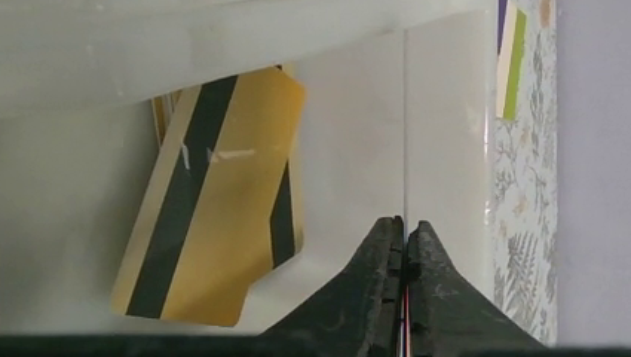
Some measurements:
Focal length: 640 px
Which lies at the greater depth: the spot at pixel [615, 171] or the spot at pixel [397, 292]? the spot at pixel [615, 171]
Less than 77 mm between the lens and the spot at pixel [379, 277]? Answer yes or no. no
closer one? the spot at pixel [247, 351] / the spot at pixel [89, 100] the spot at pixel [247, 351]
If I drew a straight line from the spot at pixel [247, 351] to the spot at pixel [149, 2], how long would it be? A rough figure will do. approximately 66 mm
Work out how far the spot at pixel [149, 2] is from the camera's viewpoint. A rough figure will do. approximately 90 mm
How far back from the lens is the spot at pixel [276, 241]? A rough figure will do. approximately 230 mm
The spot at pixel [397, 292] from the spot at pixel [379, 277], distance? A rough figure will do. approximately 6 mm
